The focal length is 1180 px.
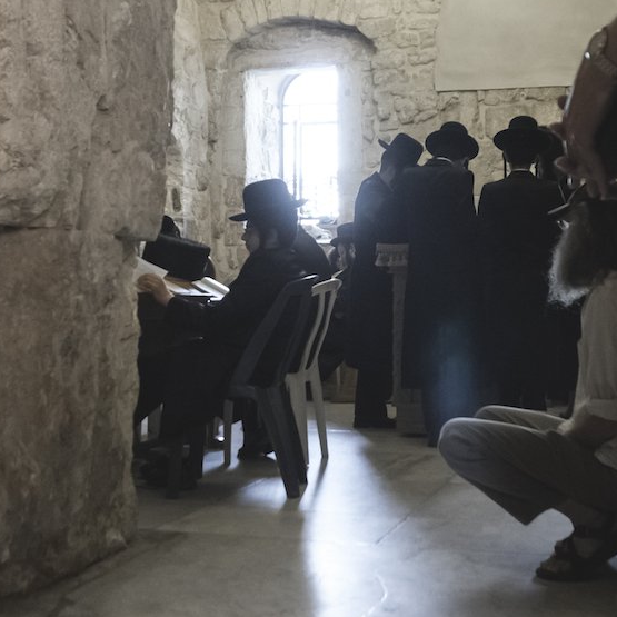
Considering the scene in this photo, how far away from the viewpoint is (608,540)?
122 inches

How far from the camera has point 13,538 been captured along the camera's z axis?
9.47ft

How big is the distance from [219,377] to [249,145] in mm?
5958

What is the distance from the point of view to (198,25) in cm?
984

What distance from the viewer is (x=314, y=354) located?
495 cm

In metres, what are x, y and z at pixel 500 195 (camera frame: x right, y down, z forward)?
(0.90, -0.53, 5.53)

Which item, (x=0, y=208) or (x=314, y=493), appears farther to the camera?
(x=314, y=493)

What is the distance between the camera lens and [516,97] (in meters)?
9.29

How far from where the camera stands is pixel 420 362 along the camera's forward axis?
5.63 meters

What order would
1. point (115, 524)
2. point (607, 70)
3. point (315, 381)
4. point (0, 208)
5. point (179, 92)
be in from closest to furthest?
1. point (607, 70)
2. point (0, 208)
3. point (115, 524)
4. point (315, 381)
5. point (179, 92)

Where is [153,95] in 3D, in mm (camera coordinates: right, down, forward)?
(-449, -621, 3417)

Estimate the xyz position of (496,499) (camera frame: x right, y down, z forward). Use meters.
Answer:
(0.51, 0.52, 3.24)

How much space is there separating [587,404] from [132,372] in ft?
4.27

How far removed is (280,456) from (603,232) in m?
1.70

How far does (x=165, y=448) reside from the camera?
15.4 feet

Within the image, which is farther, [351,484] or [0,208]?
[351,484]

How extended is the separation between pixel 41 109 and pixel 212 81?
7271 mm

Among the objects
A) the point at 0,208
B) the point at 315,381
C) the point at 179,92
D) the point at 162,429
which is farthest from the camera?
the point at 179,92

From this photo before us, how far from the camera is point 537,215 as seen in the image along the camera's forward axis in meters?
5.51

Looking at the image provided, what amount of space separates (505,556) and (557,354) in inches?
113

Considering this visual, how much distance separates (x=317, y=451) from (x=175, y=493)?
4.03ft

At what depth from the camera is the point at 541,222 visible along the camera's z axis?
5543 millimetres

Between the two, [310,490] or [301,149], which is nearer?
[310,490]
